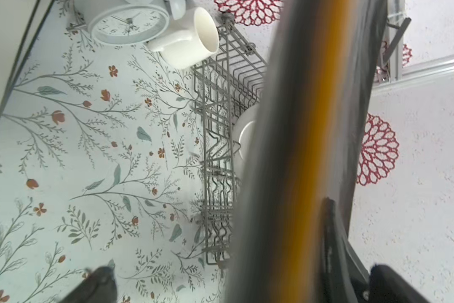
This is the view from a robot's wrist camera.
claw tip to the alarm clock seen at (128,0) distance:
30 cm
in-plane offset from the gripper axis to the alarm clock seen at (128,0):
13 cm to the left, then 6 cm up
